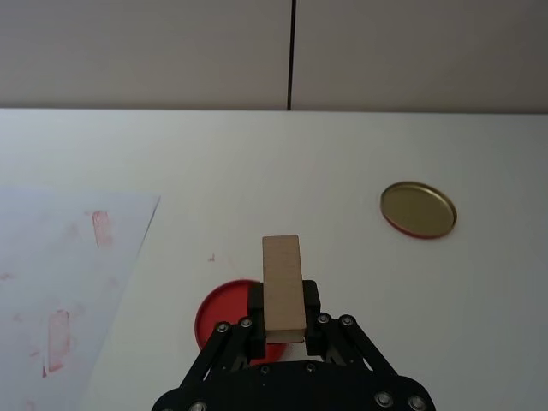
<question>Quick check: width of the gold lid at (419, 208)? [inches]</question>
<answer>2.6 in</answer>
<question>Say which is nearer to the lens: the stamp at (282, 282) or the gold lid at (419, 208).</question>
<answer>the stamp</answer>
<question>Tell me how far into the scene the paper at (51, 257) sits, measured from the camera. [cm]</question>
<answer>26.9 cm</answer>
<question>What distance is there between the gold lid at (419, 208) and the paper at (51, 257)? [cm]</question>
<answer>31.7 cm</answer>
